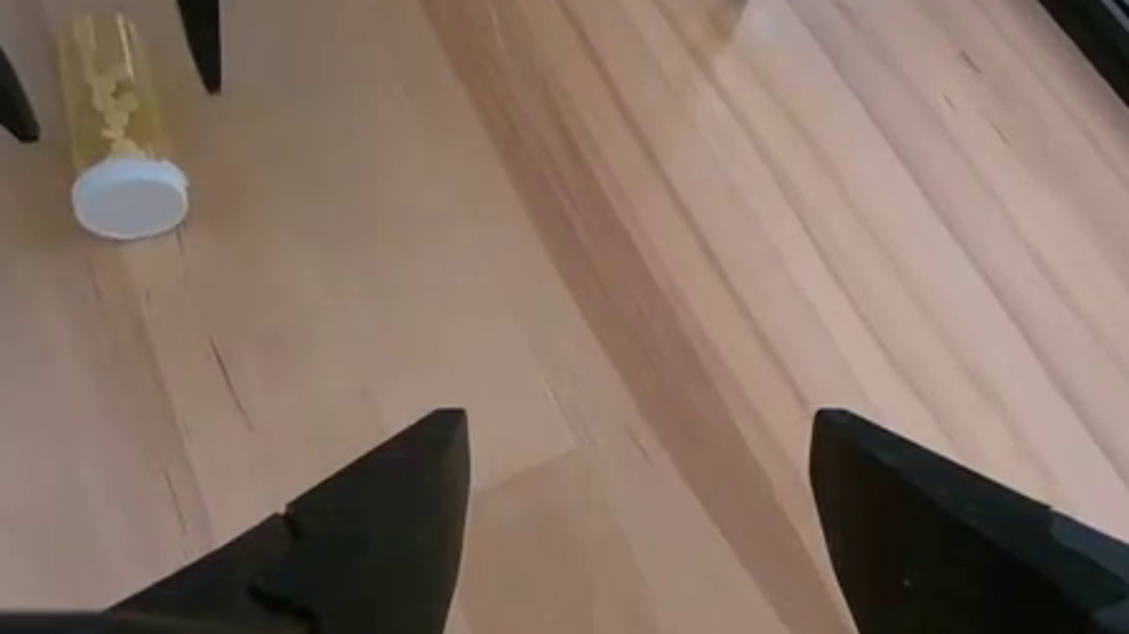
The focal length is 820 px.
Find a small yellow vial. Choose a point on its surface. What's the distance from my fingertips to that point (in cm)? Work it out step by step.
Where the fingertips would meet: at (651, 433), depth ~ 10.9 cm
Small yellow vial: at (129, 194), depth ~ 20.8 cm
Forward = object depth - fingertip depth = 20.8 - 10.9 = 9.9 cm
Right of the fingertips ~ -12.4 cm
Down from the fingertips ~ -4.4 cm
Distance = sqrt(forward**2 + right**2 + down**2) = sqrt(9.9**2 + (-12.4)**2 + (-4.4)**2) = 16.5 cm
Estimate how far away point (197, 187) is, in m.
0.233
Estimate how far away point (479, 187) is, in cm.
25.5
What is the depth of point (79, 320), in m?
0.208
